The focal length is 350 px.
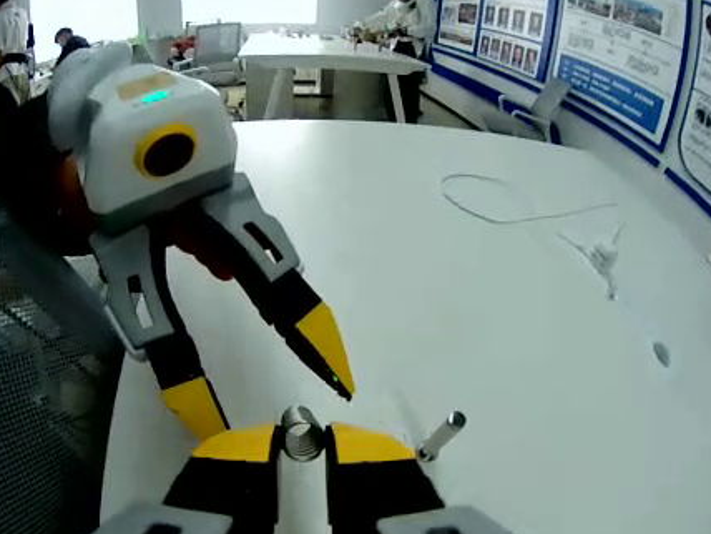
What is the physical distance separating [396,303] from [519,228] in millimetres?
265

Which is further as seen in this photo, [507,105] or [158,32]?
[158,32]

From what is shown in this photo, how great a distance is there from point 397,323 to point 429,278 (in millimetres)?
77

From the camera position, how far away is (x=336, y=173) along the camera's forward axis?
526 millimetres

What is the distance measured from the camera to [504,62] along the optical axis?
2.723m

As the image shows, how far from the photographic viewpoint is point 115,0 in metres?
2.595

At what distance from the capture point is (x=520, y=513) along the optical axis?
0.616 ft

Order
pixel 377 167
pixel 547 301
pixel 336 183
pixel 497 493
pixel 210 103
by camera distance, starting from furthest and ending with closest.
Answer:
1. pixel 377 167
2. pixel 336 183
3. pixel 547 301
4. pixel 497 493
5. pixel 210 103

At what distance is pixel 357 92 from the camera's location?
2.810m

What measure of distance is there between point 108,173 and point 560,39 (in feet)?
10.146

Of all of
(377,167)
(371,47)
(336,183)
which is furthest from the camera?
(371,47)

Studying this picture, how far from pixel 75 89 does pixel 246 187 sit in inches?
4.17

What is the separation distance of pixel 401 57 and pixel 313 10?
236.6 centimetres

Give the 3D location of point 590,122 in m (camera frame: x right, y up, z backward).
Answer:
(1.753, 1.008, -1.959)

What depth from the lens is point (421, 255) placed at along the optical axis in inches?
15.60

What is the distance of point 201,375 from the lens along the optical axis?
5.43 inches

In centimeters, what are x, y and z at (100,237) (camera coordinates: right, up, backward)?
(-12.1, 1.4, -13.4)

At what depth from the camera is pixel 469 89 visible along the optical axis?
3397mm

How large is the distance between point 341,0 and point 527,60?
8.258 feet

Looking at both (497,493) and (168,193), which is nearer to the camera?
(168,193)

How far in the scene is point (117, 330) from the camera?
12.8 cm

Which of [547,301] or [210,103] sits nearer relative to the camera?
[210,103]

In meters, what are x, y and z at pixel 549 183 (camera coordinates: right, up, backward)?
(0.415, 0.169, -0.645)
